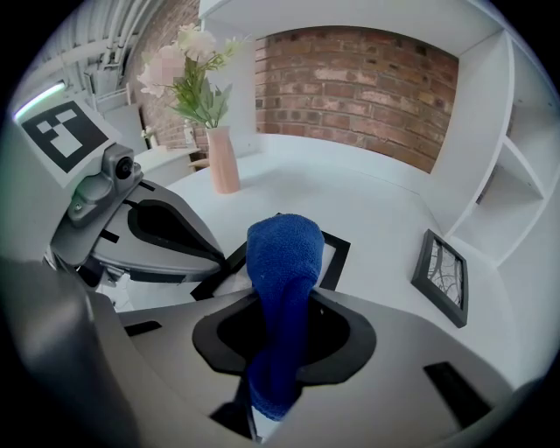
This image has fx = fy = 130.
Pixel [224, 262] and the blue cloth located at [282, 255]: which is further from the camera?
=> Pixel [224, 262]
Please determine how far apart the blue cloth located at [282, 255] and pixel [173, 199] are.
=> 0.116 meters
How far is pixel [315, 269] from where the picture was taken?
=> 0.096 meters
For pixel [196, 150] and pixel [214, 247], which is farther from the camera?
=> Pixel [196, 150]
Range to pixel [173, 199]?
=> 0.104 meters
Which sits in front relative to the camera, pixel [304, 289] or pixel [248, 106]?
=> Pixel [304, 289]
